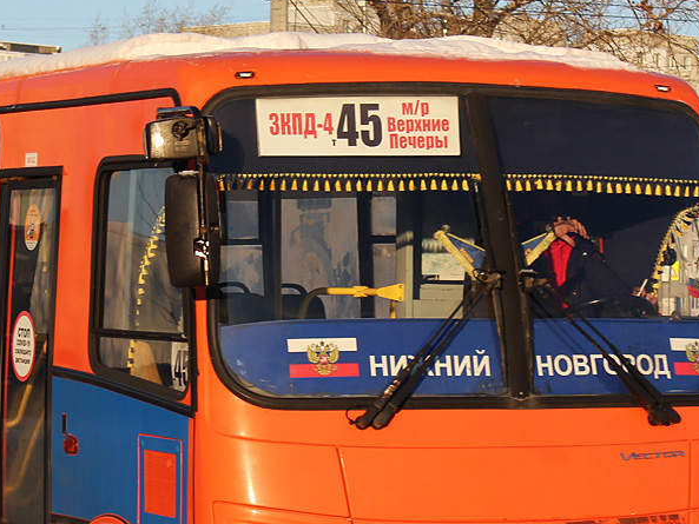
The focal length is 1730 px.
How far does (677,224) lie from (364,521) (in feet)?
6.44

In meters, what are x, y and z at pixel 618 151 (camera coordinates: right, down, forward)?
(1.10, -0.45, 7.22)

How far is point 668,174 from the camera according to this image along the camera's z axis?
7322 millimetres

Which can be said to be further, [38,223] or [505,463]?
[38,223]

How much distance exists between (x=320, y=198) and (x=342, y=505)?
1.20 m

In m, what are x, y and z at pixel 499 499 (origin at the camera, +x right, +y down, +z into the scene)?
(0.55, 0.87, 6.38)

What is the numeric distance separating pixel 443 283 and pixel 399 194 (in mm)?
384

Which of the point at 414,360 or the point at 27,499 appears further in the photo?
the point at 27,499

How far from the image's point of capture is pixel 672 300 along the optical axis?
7.10m

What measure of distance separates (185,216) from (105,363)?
3.78 ft

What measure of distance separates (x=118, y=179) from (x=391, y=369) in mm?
1608

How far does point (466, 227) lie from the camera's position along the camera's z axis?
6.77 meters

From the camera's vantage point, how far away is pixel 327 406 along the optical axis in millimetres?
6331

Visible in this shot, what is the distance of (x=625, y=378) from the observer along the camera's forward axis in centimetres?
671

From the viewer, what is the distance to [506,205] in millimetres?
6829

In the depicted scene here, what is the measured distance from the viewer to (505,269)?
265 inches

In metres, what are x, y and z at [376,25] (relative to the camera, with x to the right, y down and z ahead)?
(0.38, -3.37, 24.96)

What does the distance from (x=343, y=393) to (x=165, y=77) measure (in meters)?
1.52

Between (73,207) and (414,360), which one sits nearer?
(414,360)

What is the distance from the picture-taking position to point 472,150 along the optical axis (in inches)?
271

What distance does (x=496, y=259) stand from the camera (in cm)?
675
